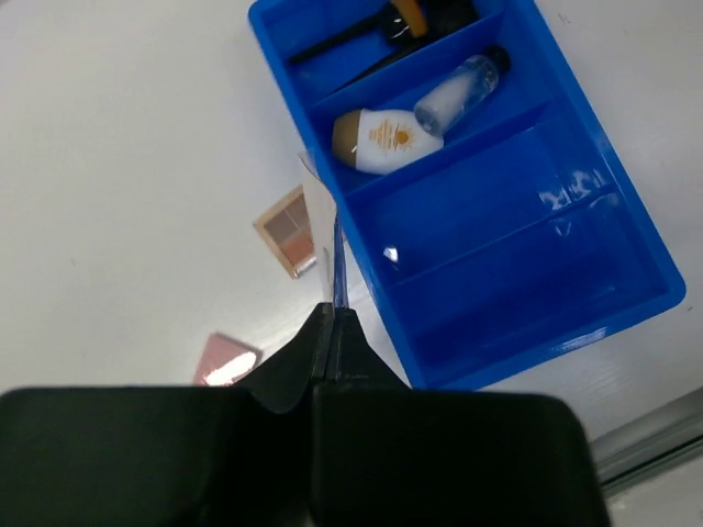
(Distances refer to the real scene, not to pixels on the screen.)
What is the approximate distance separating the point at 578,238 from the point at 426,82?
0.191 meters

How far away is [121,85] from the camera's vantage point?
45.3 cm

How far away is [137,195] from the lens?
44.1 centimetres

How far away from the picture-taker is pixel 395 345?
0.314m

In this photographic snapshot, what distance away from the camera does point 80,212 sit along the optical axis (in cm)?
45.1

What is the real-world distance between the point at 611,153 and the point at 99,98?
489 mm

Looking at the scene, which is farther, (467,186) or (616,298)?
(467,186)

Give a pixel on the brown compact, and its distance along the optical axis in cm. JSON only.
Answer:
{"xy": [288, 228], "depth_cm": 41.0}

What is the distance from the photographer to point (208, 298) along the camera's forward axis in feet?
1.390

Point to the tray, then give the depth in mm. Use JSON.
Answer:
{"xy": [648, 258], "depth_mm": 297}

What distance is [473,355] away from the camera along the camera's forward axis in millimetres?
377

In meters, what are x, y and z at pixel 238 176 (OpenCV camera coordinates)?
(-0.111, -0.090, 0.426)

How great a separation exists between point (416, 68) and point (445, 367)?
25.8 centimetres

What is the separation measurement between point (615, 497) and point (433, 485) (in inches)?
16.98

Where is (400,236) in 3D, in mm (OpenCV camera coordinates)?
(44, -28, 394)

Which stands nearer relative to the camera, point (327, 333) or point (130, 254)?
point (327, 333)

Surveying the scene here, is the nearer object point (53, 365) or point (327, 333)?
point (327, 333)

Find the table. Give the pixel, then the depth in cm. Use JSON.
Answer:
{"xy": [110, 166], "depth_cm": 44.9}

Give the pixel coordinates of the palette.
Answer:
(338, 264)

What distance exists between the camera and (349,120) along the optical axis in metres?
0.382

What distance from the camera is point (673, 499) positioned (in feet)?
1.152
